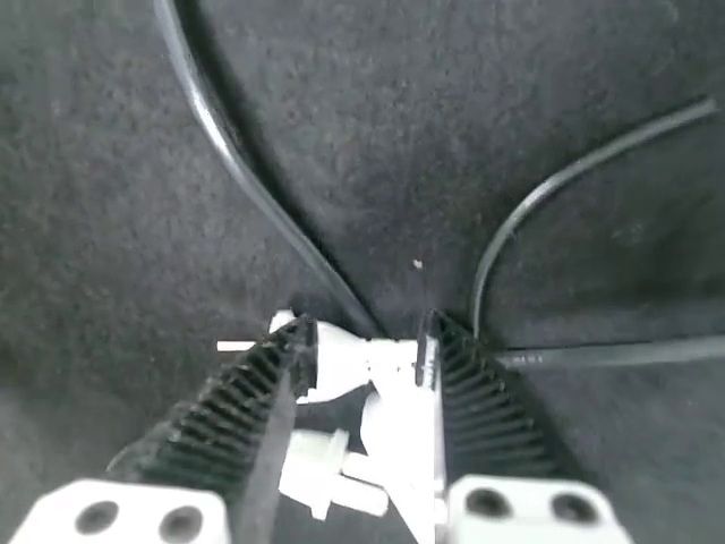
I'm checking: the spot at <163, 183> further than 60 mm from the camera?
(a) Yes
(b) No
a
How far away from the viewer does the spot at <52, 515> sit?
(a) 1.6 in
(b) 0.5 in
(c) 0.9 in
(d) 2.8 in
d
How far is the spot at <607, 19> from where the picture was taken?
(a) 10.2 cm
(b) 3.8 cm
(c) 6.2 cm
a
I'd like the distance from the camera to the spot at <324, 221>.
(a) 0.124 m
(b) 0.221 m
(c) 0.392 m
a
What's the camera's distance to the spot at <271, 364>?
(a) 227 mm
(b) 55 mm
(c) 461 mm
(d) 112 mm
d
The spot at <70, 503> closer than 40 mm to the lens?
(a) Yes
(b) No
b
